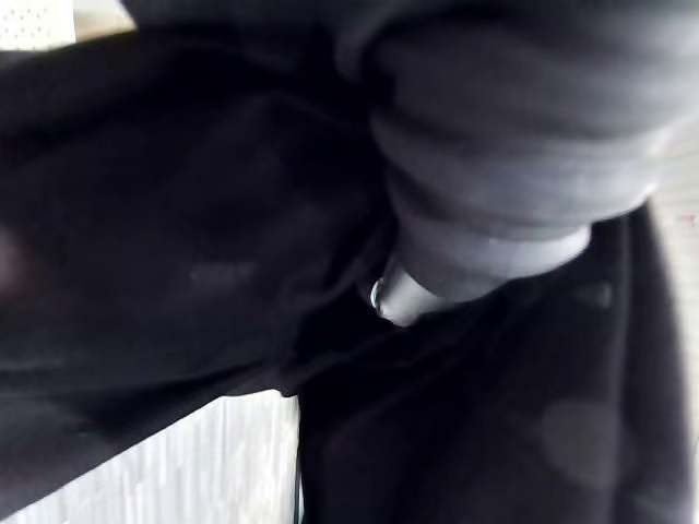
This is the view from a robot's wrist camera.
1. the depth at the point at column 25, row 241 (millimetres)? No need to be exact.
73 mm
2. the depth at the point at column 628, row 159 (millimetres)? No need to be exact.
63 mm
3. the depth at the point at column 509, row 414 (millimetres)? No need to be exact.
91 mm
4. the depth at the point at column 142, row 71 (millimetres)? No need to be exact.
75 mm
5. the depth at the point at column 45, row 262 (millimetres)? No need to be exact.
74 mm
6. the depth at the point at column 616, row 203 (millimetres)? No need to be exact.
69 mm
